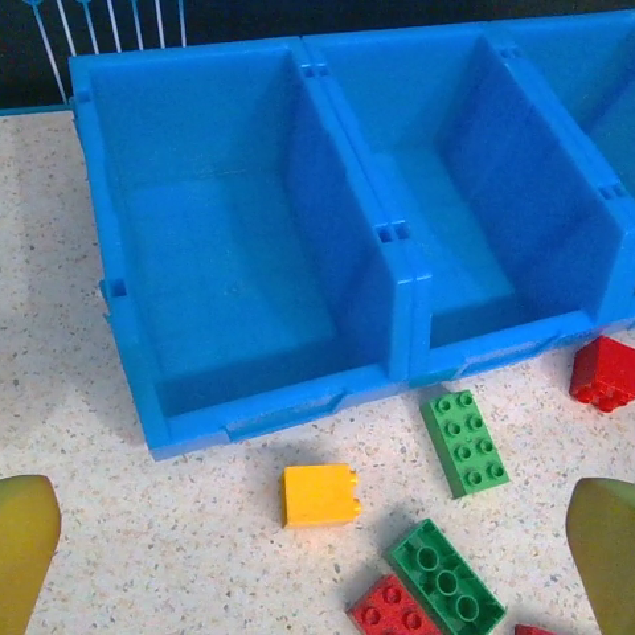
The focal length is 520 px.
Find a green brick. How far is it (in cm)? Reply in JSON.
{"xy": [465, 439], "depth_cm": 33.1}
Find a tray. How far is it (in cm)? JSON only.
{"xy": [402, 285], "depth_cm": 27.1}
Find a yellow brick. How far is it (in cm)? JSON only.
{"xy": [319, 495], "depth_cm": 29.4}
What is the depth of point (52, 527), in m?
0.093
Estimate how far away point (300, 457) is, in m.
0.332
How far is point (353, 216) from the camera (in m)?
0.301
